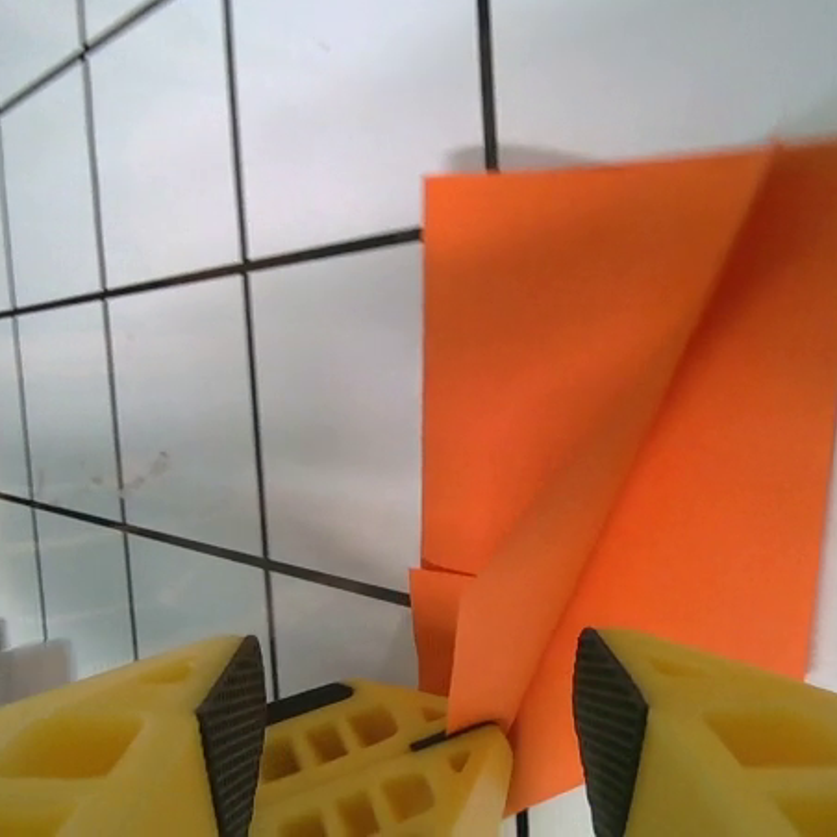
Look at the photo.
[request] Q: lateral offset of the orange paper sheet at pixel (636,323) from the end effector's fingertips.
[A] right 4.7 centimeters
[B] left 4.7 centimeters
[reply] A
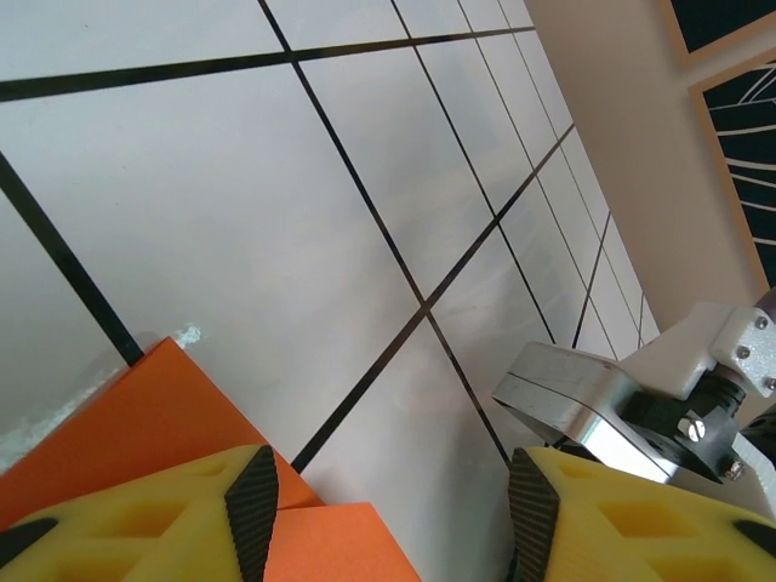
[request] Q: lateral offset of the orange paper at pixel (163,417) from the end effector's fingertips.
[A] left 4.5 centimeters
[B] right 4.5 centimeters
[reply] A
